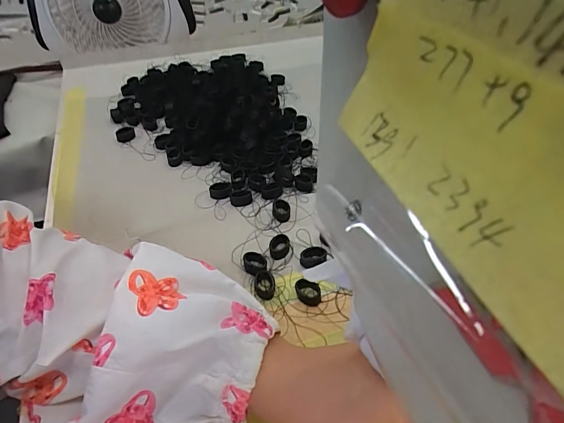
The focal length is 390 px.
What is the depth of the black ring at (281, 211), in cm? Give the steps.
Edge pixels: (281, 199), (281, 223)
True span ≈ 2.1 cm
Span in pixels = 223 − 199 = 24 px
Distance from the camera = focal length × true span ÷ span in pixels = 390 × 2.1 ÷ 24 = 34.1 cm
